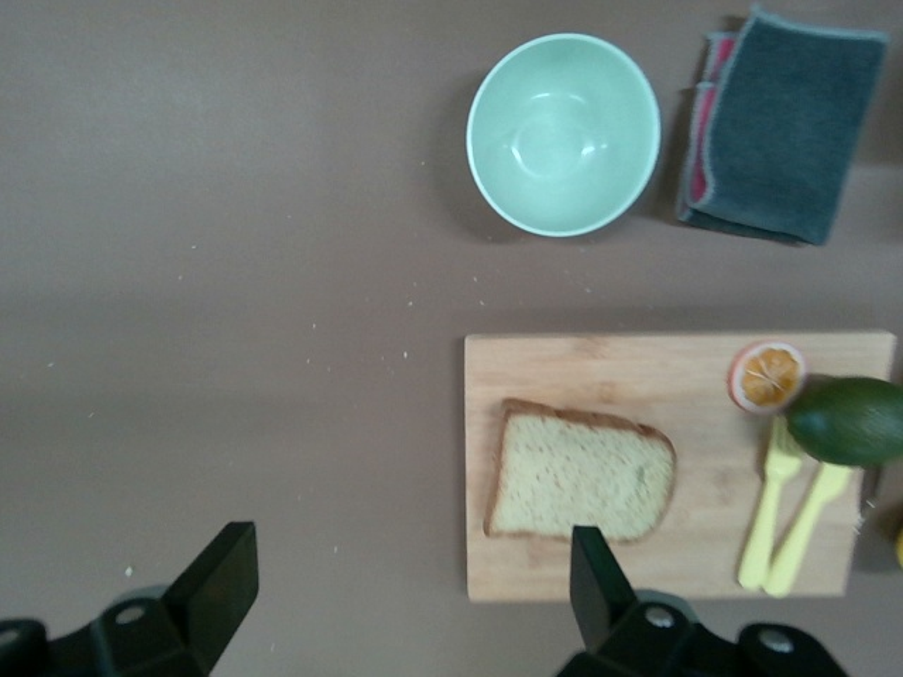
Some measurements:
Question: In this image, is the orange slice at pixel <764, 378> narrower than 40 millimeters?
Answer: Nope

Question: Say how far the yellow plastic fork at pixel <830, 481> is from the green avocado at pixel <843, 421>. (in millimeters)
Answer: Roughly 95 millimeters

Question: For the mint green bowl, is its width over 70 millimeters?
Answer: Yep

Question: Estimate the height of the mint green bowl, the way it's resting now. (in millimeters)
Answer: Roughly 53 millimeters

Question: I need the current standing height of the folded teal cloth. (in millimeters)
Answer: Roughly 41 millimeters

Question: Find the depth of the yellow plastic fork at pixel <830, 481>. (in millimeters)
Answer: Roughly 437 millimeters

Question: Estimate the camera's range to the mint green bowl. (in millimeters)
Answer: Roughly 374 millimeters

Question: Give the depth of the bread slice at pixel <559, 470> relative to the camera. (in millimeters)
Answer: Roughly 424 millimeters

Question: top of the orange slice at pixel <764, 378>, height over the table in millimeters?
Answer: Roughly 19 millimeters

